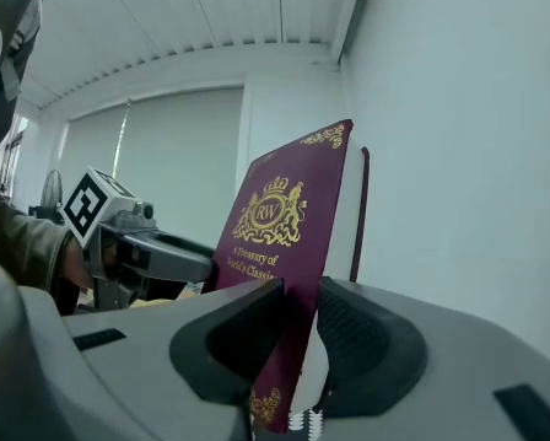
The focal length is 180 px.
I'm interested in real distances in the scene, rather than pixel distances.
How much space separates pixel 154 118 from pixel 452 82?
2.764 m

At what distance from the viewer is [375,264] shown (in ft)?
3.976

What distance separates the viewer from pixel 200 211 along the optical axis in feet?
6.131

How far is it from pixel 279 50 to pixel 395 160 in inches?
69.64

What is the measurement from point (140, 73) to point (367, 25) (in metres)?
2.695

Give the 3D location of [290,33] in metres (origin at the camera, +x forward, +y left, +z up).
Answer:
(1.344, -0.101, 1.931)

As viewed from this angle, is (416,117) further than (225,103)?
No

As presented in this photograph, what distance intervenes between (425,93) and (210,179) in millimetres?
1870

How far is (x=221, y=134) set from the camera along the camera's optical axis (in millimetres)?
1803

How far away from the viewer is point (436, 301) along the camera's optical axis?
59.2cm

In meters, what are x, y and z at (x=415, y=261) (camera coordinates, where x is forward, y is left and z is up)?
(0.760, -0.672, -0.224)

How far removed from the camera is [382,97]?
93.4 centimetres

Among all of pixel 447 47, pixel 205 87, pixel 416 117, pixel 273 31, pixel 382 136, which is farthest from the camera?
pixel 205 87

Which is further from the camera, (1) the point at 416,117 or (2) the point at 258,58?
(2) the point at 258,58

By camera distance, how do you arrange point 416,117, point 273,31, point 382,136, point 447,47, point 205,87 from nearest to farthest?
1. point 447,47
2. point 416,117
3. point 382,136
4. point 273,31
5. point 205,87

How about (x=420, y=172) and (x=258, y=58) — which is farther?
(x=258, y=58)

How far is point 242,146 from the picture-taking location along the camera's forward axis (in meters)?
1.669

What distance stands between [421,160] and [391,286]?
0.745 m

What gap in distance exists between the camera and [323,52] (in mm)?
1468

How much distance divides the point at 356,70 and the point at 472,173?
1.534 meters

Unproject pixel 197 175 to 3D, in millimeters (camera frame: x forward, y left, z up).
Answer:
(1858, 826, 454)

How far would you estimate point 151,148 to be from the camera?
1.921m

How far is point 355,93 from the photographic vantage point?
137.7cm
